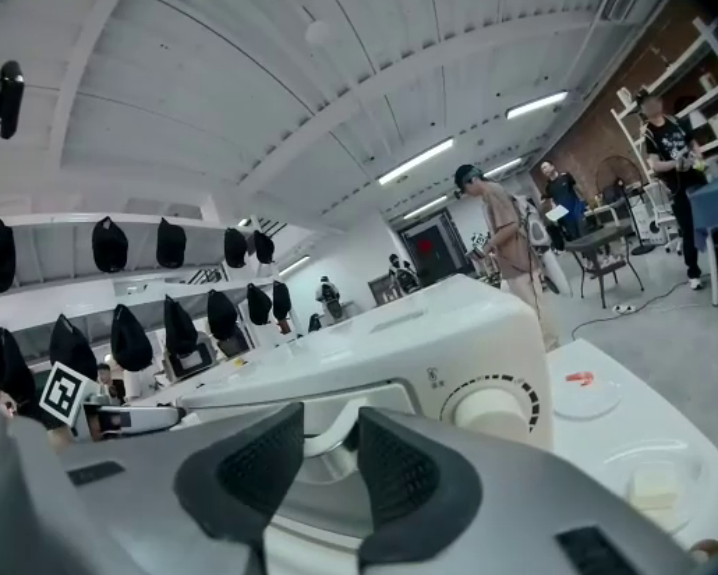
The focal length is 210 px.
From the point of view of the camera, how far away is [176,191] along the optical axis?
145.0 centimetres

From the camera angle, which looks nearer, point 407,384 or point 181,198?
point 407,384

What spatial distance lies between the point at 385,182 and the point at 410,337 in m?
3.228

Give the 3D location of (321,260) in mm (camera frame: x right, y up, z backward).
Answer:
(-872, 641, -4834)

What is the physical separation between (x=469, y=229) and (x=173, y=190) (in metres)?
5.829

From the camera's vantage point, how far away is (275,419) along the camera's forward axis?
79 millimetres

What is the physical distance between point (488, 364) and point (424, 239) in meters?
5.586

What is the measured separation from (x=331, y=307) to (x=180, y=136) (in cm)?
354.5

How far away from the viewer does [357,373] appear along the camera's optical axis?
0.120m

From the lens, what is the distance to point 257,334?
65.62 inches

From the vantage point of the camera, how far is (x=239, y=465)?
5.0 cm

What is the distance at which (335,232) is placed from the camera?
450.8 centimetres

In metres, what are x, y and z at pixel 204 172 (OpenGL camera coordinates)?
(-1.576, 1.239, -1.706)

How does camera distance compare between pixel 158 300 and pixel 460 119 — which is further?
pixel 460 119

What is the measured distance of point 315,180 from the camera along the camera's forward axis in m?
2.922

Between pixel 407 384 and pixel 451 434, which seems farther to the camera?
pixel 407 384

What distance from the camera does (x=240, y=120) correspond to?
141.4 cm
